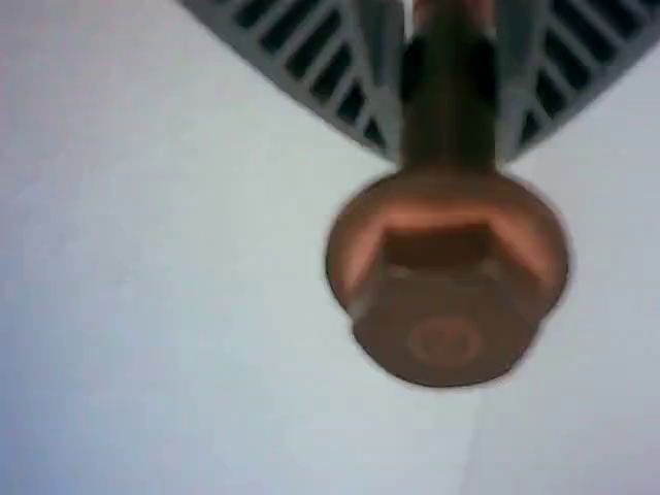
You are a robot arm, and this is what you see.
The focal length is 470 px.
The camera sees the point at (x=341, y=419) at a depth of 28.1cm.
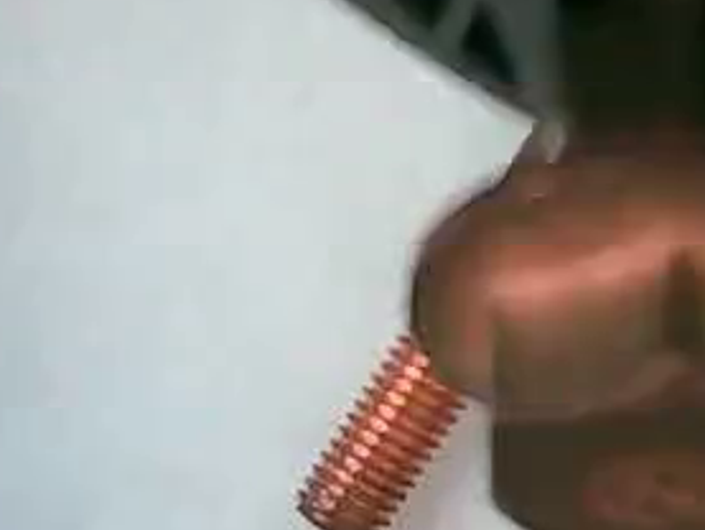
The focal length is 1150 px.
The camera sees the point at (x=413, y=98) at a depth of 24.3cm.
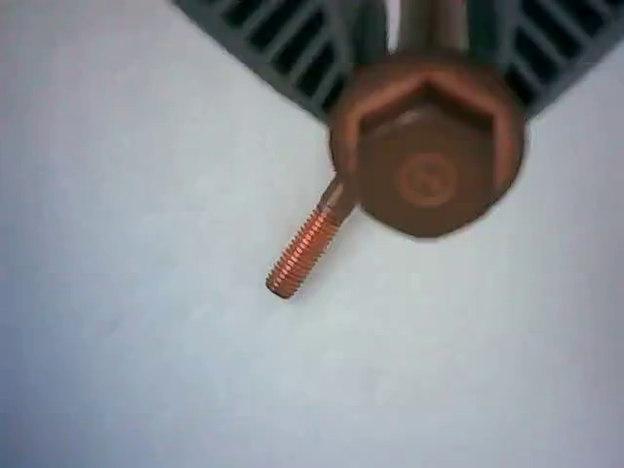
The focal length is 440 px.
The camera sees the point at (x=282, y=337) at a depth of 21.6cm.
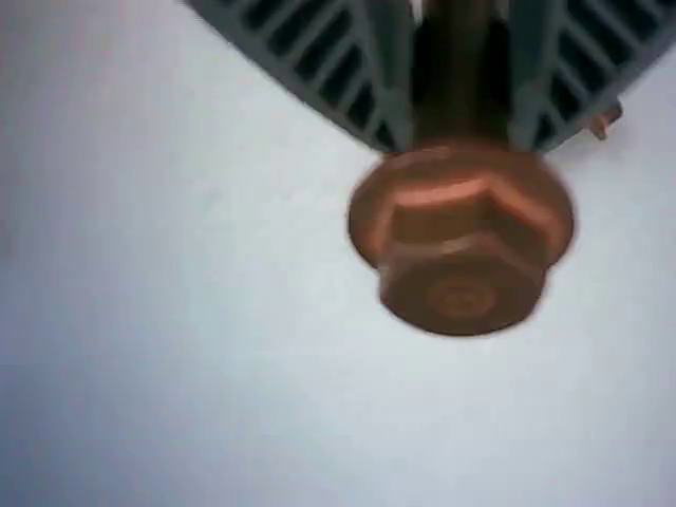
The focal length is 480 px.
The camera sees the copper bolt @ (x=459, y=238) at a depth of 6.6cm.
